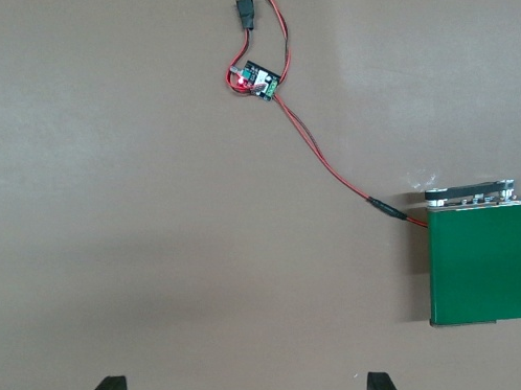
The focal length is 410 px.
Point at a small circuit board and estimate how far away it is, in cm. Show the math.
Position in the image: (262, 79)
Endpoints: (241, 72), (274, 89)
Span in the image = √((274 - 241)² + (89 - 72)²) = 37 px
Physical span ≈ 4.9 cm
Distance from the camera = focal length × physical span / span in the image = 410 × 4.9 / 37 = 54.3 cm
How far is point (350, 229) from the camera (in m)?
0.571
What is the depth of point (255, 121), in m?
0.547
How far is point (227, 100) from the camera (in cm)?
54.3
